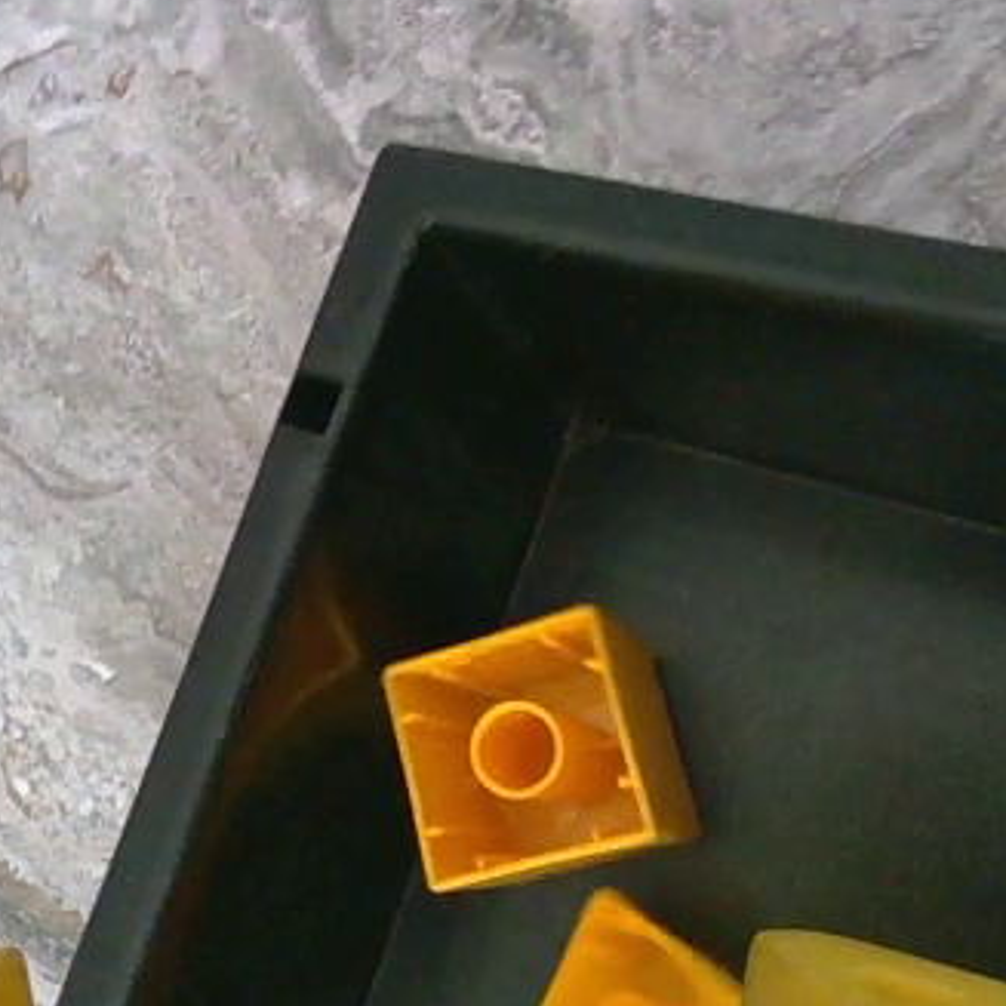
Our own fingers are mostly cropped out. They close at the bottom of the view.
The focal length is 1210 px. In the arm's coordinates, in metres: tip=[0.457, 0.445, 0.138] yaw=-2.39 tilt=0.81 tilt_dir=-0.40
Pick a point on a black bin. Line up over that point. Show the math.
Black bin: at (315, 576)
Going straight down, the gripper lands at: (624, 945)
Gap right in the image ≈ -0.025 m
Gap up in the image ≈ 0.045 m
Image right, in the arm's axes = (cos(yaw), sin(yaw)) = (cos(-2.39), sin(-2.39)) = (-0.731, -0.683)
Image up, in the arm's axes = (-sin(yaw), cos(yaw)) = (0.683, -0.731)
Move = gap right × image right + gap up × image up = -0.025 × (-0.731, -0.683) + 0.045 × (0.683, -0.731) = (0.049, -0.016) m
Target = tip + move = (0.457, 0.445) + (0.049, -0.016) = (0.506, 0.429) m
Length of the move = √(0.049² + (-0.016)²) = 0.052 m
Lined up before moving (within 0.02 m)? 0.052 ≥ 0.02, so no
